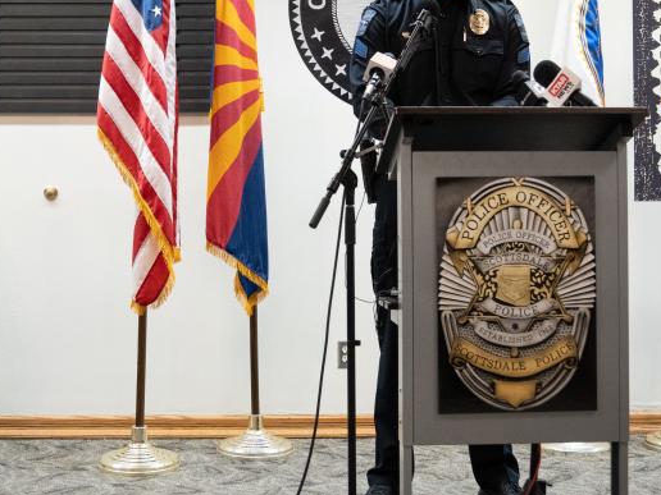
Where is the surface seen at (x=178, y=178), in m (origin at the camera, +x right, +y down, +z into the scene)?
(-0.64, -0.29, 3.84)

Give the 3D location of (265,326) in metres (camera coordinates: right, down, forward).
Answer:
(-0.28, 0.34, 3.91)

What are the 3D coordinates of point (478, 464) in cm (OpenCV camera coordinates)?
(44, 64, 277)

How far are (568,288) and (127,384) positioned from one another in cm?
236

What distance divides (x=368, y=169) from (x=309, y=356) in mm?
1496

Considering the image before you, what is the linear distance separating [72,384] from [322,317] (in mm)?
1096

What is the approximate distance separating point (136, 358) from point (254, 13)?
152 cm

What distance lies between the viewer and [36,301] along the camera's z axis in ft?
12.6

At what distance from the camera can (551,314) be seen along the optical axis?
201 centimetres

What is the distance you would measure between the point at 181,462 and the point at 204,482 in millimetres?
317

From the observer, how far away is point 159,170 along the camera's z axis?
10.8 ft

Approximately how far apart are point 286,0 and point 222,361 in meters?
1.56

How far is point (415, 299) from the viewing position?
1.99 metres

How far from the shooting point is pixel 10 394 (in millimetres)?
3822

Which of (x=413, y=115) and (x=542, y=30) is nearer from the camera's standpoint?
(x=413, y=115)

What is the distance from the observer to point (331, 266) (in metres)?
3.84

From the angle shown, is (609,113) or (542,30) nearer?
(609,113)

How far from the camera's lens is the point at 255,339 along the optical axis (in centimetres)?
361

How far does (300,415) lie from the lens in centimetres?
390

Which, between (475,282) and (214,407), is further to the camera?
(214,407)

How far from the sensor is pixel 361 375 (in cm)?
398
